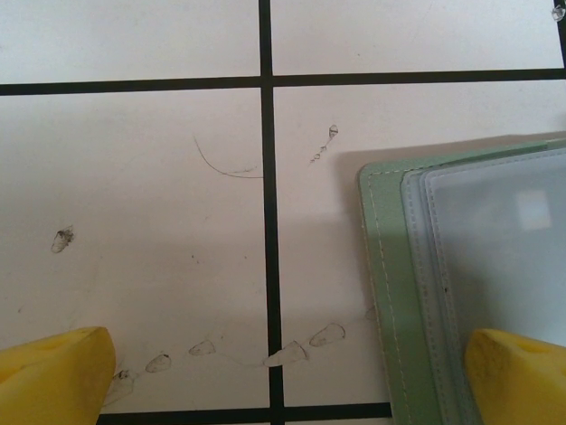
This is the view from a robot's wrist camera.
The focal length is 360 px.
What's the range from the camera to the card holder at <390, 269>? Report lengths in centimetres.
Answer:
Approximately 10.4 cm.
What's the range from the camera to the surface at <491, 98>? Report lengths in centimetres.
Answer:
Approximately 11.5 cm.
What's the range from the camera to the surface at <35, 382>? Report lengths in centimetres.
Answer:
Approximately 6.7 cm.
